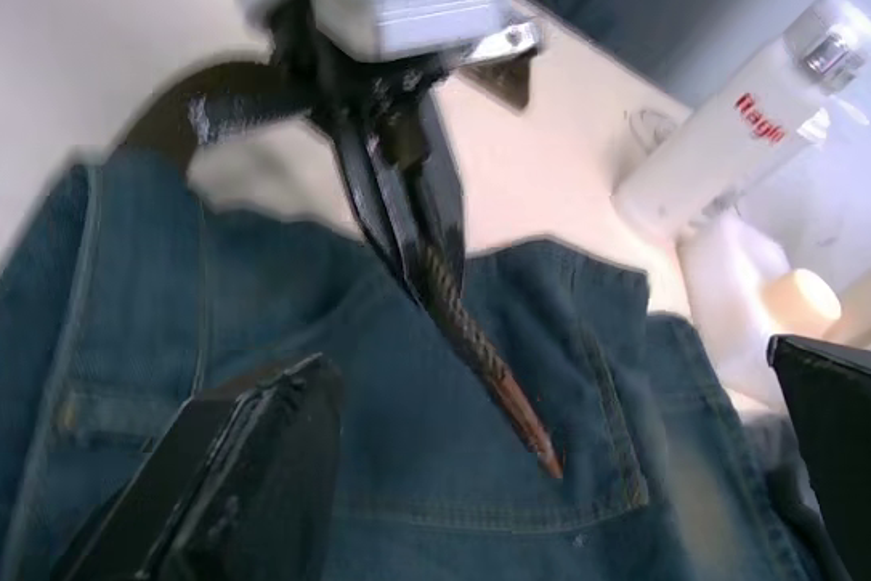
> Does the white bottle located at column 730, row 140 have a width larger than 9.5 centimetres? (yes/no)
no
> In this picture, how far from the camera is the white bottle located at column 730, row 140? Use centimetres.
45.8 centimetres
